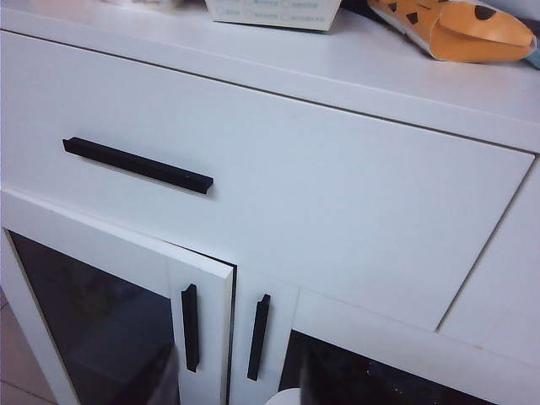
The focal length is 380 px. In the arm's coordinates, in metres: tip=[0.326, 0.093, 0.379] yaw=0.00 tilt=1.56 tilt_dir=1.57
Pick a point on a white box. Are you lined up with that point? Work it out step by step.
White box: at (270, 13)
Spot straight below the gripper: (238, 358)
Gap right in the picture ~ -0.005 m (as if seen from straight overhead; perspective puts the point's pixel right of the landing spot)
Gap up in the picture ~ 0.311 m
Picture right, in the arm's axes = (cos(yaw), sin(yaw)) = (cos(0.00), sin(0.00)) = (1.000, 0.000)
Picture up, in the arm's axes = (-sin(yaw), cos(yaw)) = (0.000, 1.000)
Move = gap right * picture right + gap up * picture up = -0.005 * (1.000, 0.000) + 0.311 * (0.000, 1.000) = (-0.005, 0.311) m
Target = tip + move = (0.326, 0.093) + (-0.005, 0.311) = (0.321, 0.404) m
Length of the move = sqrt((-0.005)**2 + 0.311**2) = 0.311 m
Lined up (within 0.02 m)? 0.311 >= 0.02, so no
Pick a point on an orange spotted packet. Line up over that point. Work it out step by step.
Orange spotted packet: at (456, 30)
Spot straight below the gripper: (238, 358)
Gap right in the picture ~ 0.141 m
Gap up in the picture ~ 0.266 m
Picture right, in the arm's axes = (cos(yaw), sin(yaw)) = (cos(0.00), sin(0.00)) = (1.000, 0.000)
Picture up, in the arm's axes = (-sin(yaw), cos(yaw)) = (0.000, 1.000)
Move = gap right * picture right + gap up * picture up = 0.141 * (1.000, 0.000) + 0.266 * (0.000, 1.000) = (0.141, 0.266) m
Target = tip + move = (0.326, 0.093) + (0.141, 0.266) = (0.467, 0.359) m
Length of the move = sqrt(0.141**2 + 0.266**2) = 0.301 m
Lined up before moving (within 0.02 m)? 0.301 >= 0.02, so no
